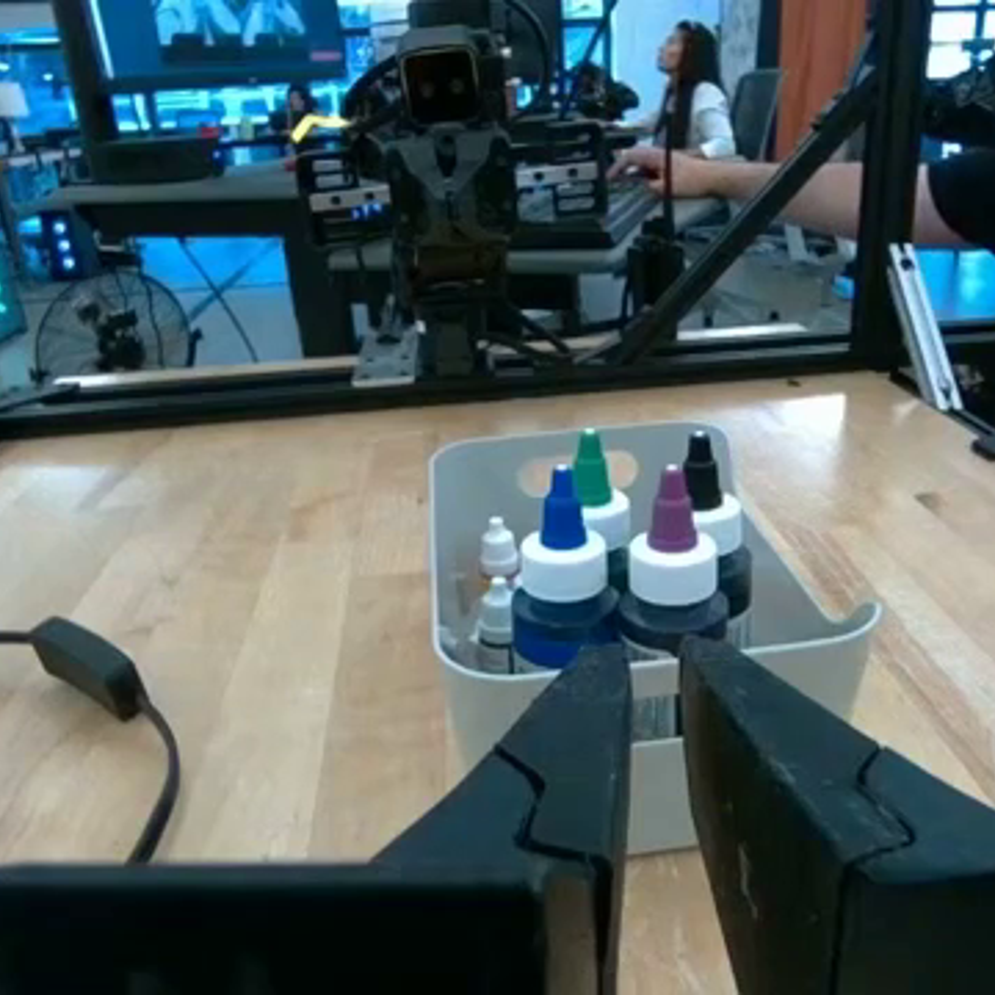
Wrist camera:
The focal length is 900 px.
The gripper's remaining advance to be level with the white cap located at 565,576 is 0.15 m.
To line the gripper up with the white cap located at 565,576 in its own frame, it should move 0.01 m left and 0.06 m down.
